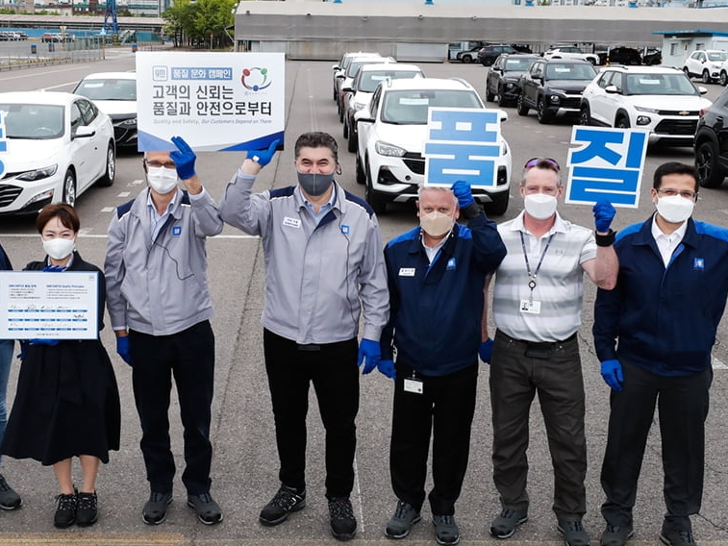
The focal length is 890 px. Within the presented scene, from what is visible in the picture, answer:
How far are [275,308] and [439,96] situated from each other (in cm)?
1019

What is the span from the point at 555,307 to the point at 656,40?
81985 millimetres

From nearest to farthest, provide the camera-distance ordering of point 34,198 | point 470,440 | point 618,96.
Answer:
point 470,440 → point 34,198 → point 618,96

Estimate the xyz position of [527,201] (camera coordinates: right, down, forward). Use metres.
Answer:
(0.78, -0.35, 4.33)

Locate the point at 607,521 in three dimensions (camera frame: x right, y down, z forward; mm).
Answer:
(1207, 1234, 4578)

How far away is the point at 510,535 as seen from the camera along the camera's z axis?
460cm

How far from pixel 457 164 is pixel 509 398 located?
122 centimetres

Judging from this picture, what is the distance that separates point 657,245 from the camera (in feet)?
14.2

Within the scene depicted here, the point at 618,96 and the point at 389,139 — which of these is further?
the point at 618,96

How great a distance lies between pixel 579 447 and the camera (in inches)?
176

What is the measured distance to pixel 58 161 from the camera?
38.0ft

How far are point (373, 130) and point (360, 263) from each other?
8.70 meters

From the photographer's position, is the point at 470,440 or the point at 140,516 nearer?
the point at 140,516

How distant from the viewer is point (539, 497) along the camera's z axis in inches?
197

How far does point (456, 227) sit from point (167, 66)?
69.2 inches

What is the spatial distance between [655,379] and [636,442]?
1.15ft

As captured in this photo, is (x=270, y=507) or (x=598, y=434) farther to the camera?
(x=598, y=434)

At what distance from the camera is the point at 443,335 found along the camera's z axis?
4304 millimetres

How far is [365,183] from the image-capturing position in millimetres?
13438

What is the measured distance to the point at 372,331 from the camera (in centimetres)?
439

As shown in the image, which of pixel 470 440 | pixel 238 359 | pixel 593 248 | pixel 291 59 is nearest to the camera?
pixel 593 248

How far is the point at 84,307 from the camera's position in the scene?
4.31 metres

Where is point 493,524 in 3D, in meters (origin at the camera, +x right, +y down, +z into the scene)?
(0.65, 1.26, 4.59)
